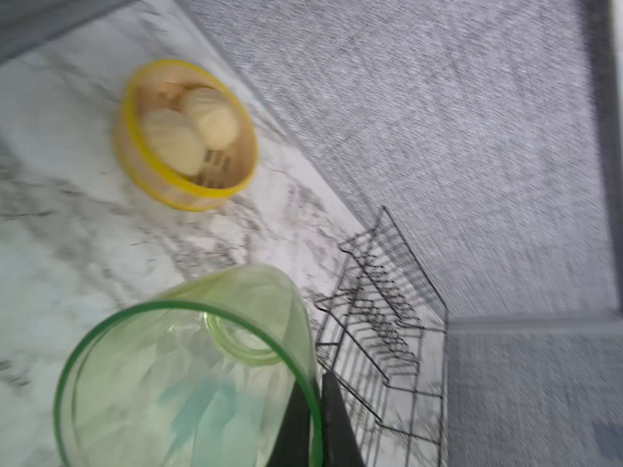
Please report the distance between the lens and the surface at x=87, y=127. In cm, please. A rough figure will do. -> It's about 29 centimeters away.
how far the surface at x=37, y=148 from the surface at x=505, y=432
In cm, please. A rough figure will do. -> About 111 centimeters apart.
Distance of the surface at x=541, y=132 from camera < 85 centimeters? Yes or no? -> Yes.
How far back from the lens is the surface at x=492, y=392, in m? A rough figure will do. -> Roughly 0.79 meters from the viewpoint.
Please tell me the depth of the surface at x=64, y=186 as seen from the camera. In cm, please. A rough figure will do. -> About 27 centimeters from the camera.
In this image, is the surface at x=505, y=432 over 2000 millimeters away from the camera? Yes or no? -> No.
